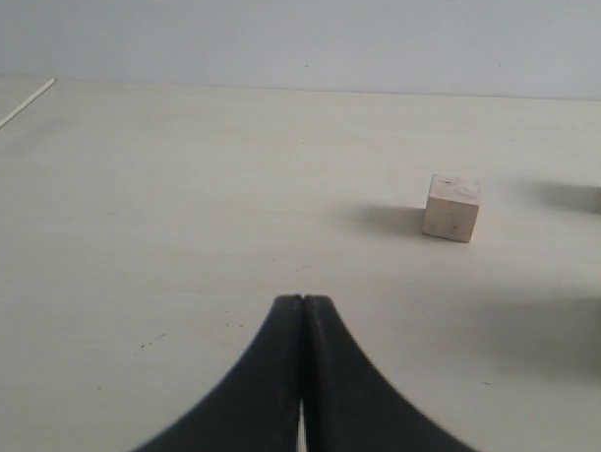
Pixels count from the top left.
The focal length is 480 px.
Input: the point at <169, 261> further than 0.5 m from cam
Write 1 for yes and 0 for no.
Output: 0
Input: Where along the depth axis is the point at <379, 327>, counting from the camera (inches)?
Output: Around 13.3 in.
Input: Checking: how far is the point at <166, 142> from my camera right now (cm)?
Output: Its depth is about 53.8 cm.
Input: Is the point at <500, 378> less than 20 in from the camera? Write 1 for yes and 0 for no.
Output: 1
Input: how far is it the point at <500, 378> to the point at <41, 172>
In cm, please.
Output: approx 44.6 cm
